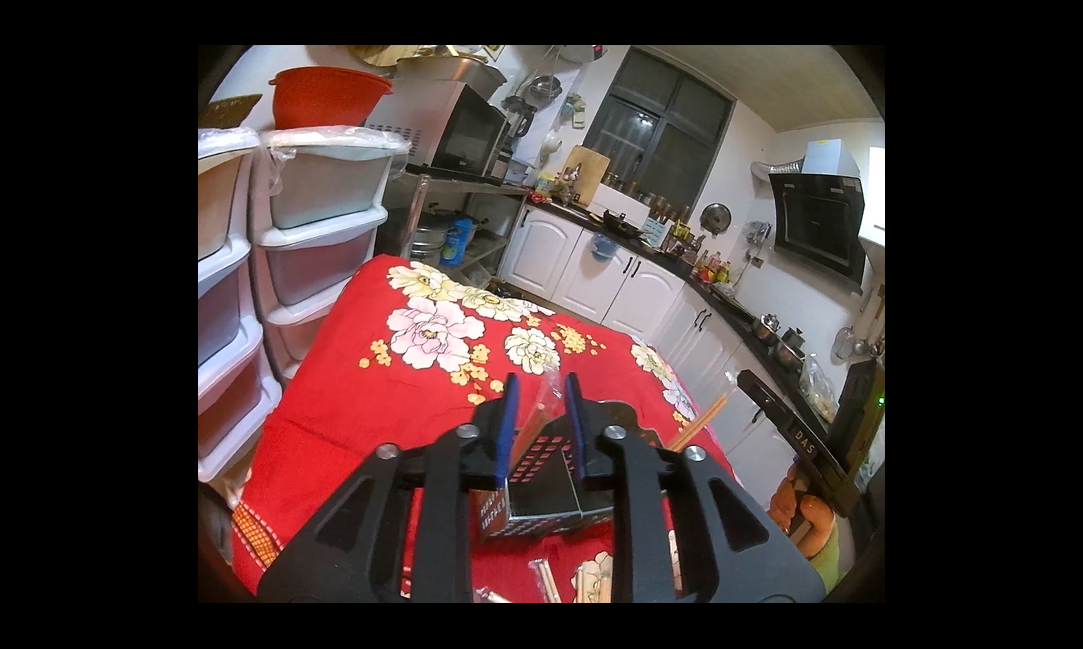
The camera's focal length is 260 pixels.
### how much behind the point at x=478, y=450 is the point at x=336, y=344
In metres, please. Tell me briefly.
Roughly 0.23 m.

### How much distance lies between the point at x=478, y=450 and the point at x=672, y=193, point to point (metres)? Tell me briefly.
Roughly 2.47 m in a straight line.

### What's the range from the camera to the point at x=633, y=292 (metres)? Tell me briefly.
1.75 m.

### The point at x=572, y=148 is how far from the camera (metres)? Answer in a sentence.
I'd estimate 1.85 m.

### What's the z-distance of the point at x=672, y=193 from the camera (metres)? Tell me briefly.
Roughly 1.93 m.

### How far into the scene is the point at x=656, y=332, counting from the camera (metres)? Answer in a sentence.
It's roughly 1.83 m from the lens.

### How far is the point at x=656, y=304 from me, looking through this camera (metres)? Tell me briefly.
Estimated at 1.75 m.

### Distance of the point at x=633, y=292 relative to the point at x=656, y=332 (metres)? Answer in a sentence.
It comes to 0.36 m.

